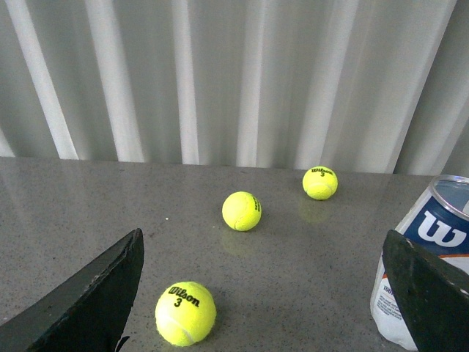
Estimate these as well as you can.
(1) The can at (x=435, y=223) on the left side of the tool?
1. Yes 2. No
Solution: 2
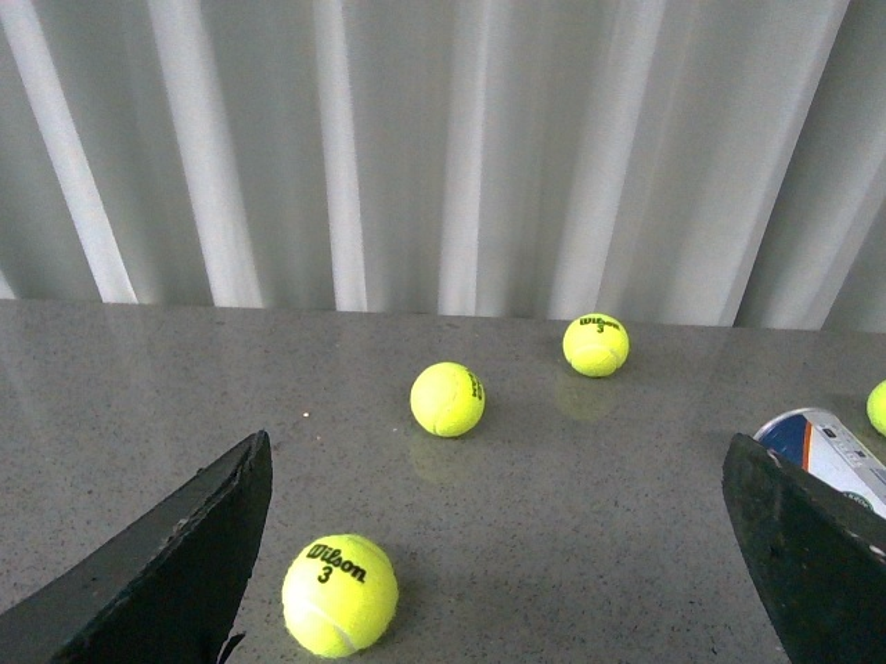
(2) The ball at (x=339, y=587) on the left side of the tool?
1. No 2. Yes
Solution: 2
